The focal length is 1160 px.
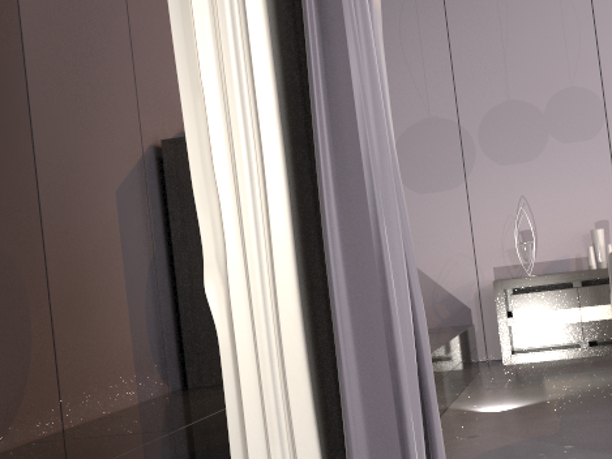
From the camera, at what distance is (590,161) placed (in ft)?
25.7

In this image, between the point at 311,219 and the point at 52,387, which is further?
the point at 52,387

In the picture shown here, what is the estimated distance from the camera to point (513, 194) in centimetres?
795

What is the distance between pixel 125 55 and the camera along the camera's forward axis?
4827mm

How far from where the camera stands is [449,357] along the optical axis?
5952 millimetres

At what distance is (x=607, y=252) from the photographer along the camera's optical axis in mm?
7528

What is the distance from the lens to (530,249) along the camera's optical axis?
766 centimetres

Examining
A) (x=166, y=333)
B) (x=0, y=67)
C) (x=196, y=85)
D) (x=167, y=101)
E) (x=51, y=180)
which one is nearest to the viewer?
(x=196, y=85)

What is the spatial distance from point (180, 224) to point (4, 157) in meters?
1.35

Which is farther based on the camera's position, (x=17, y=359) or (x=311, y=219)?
(x=17, y=359)

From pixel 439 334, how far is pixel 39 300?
11.0 ft

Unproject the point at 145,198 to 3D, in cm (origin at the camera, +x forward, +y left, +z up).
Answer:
(484, 67, 13)

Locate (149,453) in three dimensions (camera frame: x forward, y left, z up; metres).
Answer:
(3.03, 0.41, -0.58)

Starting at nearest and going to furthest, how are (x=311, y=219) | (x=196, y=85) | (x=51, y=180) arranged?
(x=196, y=85) < (x=311, y=219) < (x=51, y=180)

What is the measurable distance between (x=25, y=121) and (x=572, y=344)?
4.86m

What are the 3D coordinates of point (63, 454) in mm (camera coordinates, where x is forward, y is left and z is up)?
(3222, 671, -623)

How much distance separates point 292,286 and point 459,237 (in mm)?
5784

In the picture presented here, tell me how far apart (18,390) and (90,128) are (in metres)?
1.18

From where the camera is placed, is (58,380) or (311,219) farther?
(58,380)

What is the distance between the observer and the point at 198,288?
495 cm

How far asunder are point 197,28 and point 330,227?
523 mm

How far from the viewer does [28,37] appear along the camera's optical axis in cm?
397

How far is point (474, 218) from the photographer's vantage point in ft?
26.3
